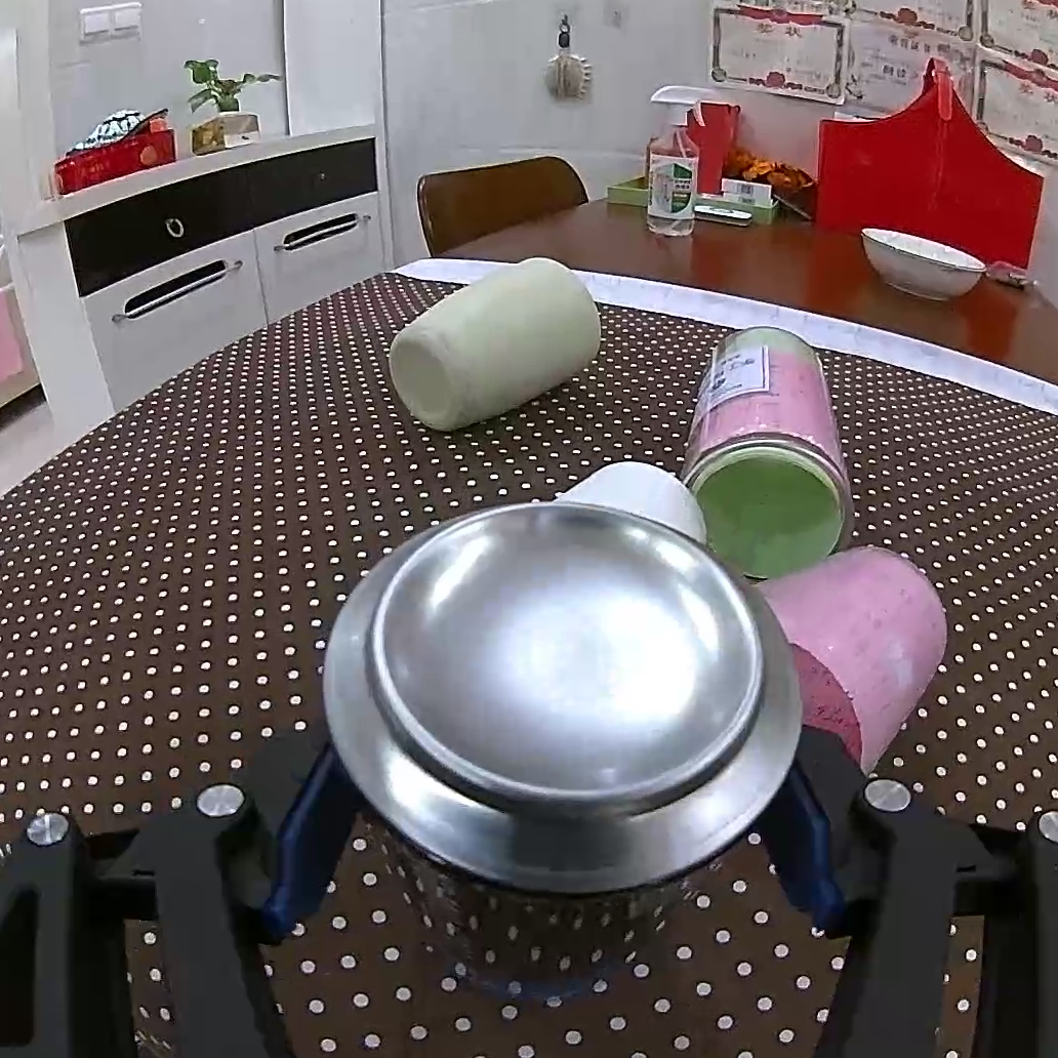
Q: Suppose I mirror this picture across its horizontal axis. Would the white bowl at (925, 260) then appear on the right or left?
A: right
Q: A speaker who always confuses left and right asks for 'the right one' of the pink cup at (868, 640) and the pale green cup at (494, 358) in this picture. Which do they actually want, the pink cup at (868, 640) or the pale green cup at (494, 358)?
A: the pale green cup
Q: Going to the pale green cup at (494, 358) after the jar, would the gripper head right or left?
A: left
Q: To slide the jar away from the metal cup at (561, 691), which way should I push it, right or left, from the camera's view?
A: right
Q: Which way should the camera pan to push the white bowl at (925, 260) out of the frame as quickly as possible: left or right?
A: left
